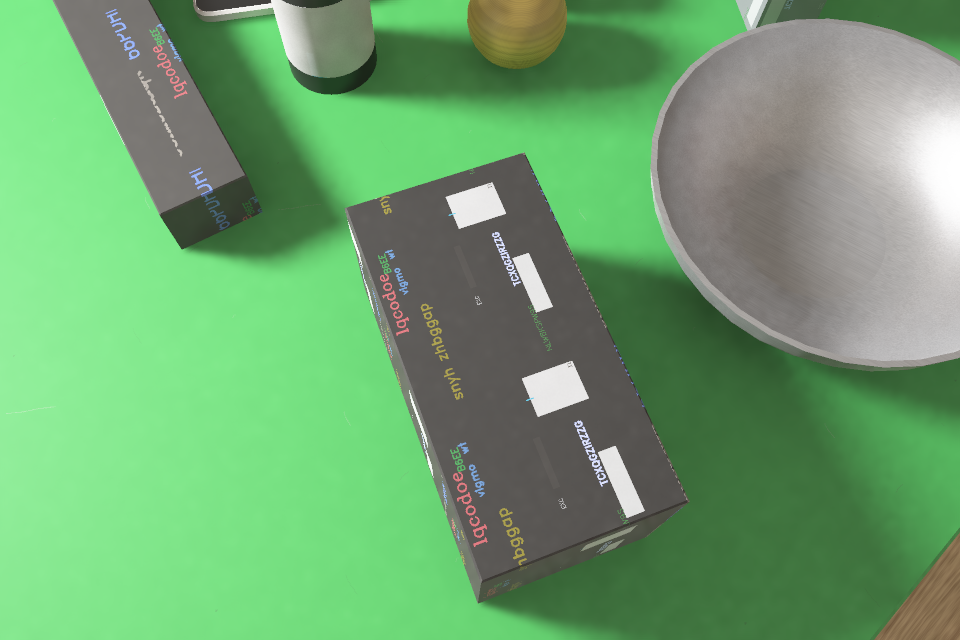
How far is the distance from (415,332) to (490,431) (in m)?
0.051

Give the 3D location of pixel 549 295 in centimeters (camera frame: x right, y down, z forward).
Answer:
(2.9, -1.0, 35.2)

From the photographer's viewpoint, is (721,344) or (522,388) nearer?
(522,388)

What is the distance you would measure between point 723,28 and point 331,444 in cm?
34.2

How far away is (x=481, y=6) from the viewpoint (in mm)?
462

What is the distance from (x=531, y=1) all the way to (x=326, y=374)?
22.6cm

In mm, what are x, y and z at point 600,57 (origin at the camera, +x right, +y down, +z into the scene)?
(72, -157, 507)

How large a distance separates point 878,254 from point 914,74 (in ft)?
0.321

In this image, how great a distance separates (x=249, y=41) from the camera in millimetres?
508

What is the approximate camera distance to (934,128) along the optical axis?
45.6 cm

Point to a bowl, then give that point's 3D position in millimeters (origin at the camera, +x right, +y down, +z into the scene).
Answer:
[819, 190], at (187, -71, 468)

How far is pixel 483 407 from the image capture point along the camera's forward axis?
33.2 centimetres

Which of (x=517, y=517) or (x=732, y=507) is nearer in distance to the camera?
(x=517, y=517)

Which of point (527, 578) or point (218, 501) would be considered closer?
point (527, 578)

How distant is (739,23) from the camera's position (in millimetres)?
520

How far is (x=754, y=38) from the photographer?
445 millimetres

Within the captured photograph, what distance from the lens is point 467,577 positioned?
1.271 ft

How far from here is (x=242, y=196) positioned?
440 mm
